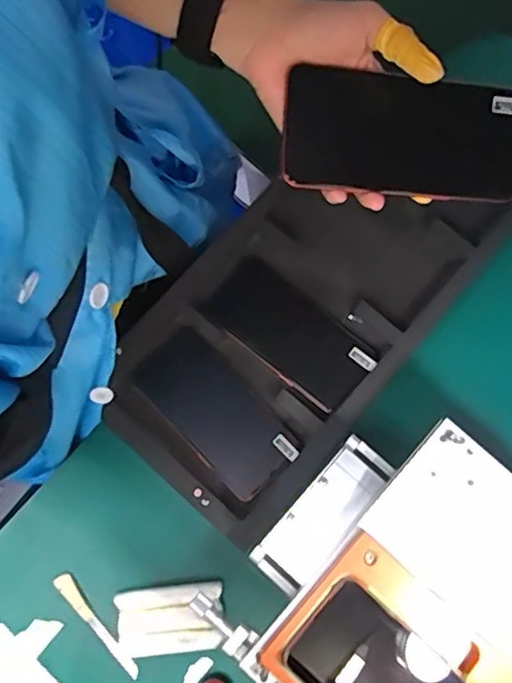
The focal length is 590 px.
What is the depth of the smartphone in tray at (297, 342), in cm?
58.5
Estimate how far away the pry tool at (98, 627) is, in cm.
54.9
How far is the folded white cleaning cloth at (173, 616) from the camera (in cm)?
54.5
